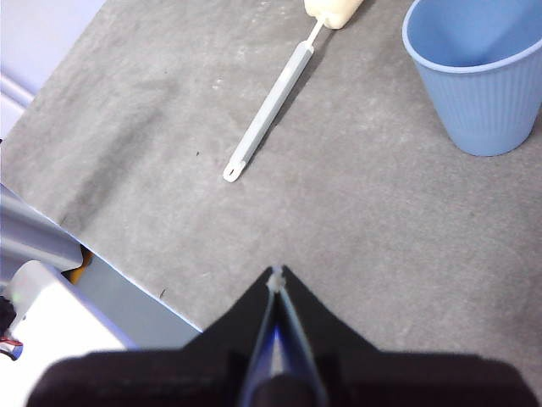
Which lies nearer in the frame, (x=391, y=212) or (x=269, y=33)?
(x=391, y=212)

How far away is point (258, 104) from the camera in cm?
41.7

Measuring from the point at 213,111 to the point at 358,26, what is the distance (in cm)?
18.3

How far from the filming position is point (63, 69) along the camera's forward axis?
708mm

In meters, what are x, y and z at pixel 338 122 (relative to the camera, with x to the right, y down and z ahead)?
(0.056, -0.074, 0.355)

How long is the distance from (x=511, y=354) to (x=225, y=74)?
15.78 inches

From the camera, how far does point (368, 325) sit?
267mm

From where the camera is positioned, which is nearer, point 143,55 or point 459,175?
point 459,175

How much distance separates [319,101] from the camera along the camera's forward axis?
0.38 m

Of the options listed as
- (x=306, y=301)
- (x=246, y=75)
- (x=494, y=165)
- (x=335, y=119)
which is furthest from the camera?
(x=246, y=75)

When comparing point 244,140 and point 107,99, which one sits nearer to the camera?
point 244,140

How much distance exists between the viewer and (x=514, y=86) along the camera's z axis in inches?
8.11

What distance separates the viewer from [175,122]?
47.3 centimetres

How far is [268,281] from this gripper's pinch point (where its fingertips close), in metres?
0.02

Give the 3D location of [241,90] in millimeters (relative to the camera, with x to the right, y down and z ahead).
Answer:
(-42, -130, 441)

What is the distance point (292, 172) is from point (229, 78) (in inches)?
6.97

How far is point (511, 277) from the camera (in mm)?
239

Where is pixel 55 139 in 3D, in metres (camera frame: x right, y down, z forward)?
(-0.346, -0.098, 0.598)

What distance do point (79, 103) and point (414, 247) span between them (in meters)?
0.57

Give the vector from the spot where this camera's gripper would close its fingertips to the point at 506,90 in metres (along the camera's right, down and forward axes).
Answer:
(0.124, -0.087, 0.074)

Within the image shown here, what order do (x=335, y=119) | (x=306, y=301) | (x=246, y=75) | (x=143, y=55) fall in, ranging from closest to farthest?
(x=306, y=301), (x=335, y=119), (x=246, y=75), (x=143, y=55)

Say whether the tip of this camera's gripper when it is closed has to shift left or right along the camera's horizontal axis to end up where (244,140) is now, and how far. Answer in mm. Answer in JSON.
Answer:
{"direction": "left", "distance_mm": 33}

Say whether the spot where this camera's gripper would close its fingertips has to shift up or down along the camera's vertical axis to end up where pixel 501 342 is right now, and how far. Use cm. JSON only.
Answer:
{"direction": "down", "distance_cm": 5.7}

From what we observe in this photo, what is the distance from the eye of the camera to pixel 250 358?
0.258 feet

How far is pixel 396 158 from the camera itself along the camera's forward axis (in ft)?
1.02

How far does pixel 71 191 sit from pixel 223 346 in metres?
0.51

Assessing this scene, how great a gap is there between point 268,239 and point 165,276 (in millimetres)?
114
